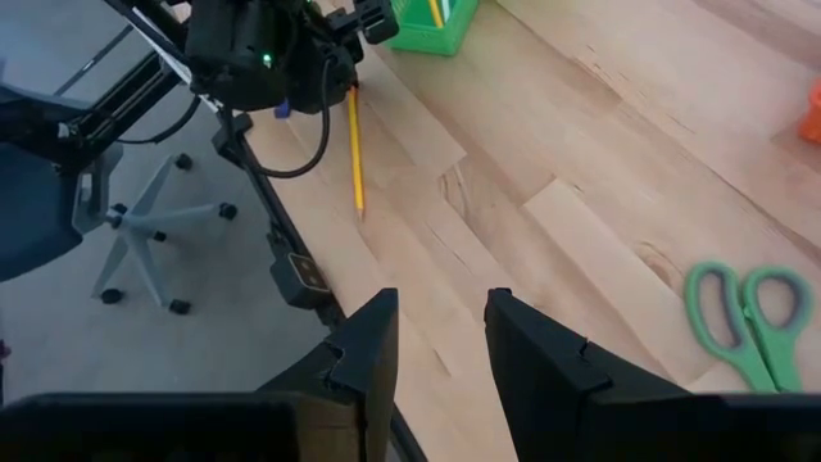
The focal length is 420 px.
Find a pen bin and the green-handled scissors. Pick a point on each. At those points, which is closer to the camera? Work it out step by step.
Pen bin: pixel (426, 39), depth ≈ 44.0 cm
Green-handled scissors: pixel (760, 354), depth ≈ 28.8 cm
Comparison: 28.8 < 44.0
Closer: green-handled scissors
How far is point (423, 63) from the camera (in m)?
0.475
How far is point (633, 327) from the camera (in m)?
0.325
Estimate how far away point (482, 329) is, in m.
0.365
